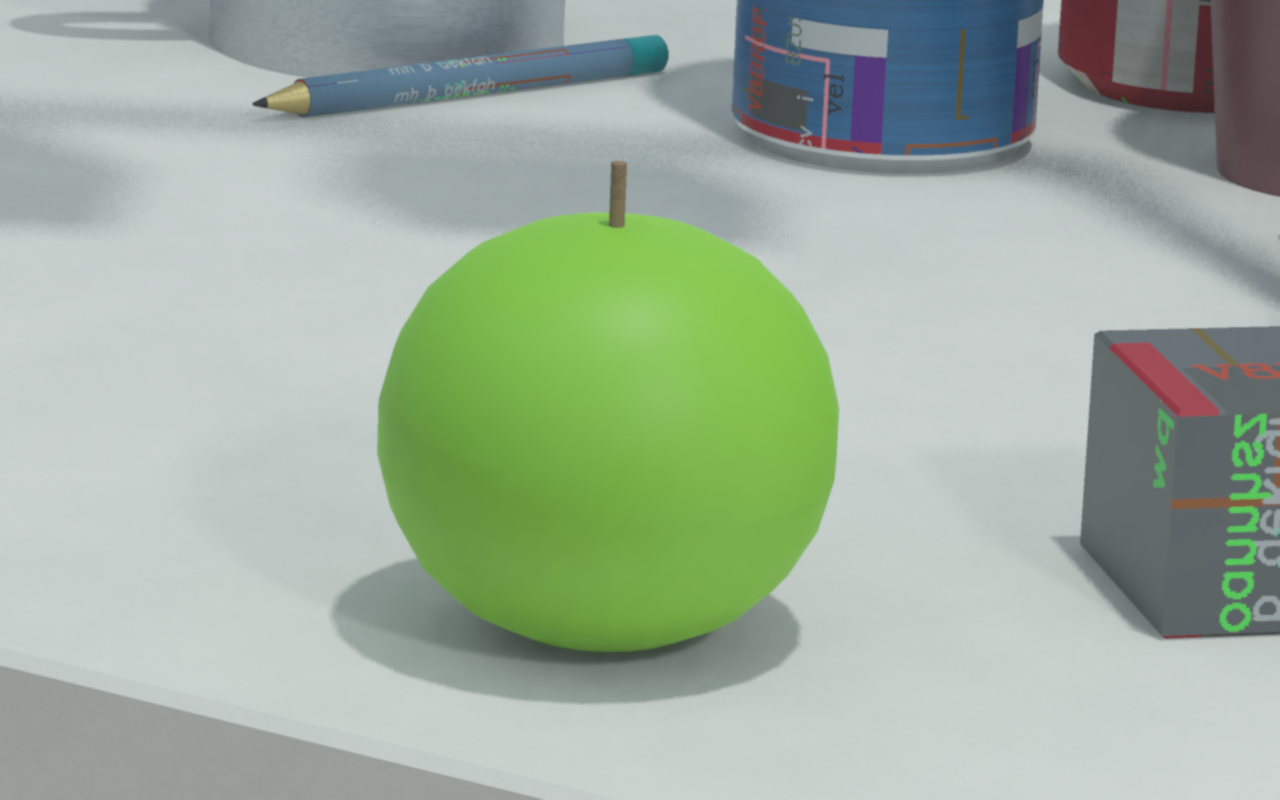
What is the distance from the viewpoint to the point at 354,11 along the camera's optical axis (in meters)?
1.182

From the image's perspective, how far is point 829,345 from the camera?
100.7cm

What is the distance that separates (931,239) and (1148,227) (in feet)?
0.158

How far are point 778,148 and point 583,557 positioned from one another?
338 millimetres

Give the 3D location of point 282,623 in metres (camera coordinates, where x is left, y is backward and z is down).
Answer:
(0.057, -0.848, 0.036)

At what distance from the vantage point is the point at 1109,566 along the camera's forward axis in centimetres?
88.3

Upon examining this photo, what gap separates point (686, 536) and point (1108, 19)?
404mm

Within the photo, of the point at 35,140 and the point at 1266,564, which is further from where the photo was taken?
the point at 35,140

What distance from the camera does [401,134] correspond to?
3.756 feet

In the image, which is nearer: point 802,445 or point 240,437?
point 802,445

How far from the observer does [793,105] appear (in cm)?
112.9

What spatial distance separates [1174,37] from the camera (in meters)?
1.181

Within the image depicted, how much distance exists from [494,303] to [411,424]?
0.023 meters

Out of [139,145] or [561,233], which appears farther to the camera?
[139,145]

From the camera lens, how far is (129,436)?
0.937 m

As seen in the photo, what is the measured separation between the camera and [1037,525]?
35.83 inches

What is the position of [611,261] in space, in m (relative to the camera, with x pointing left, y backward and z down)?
(0.004, -0.818, -0.021)

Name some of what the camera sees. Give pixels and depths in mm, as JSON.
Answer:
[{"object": "pen", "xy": [469, 76], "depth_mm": 1173}]
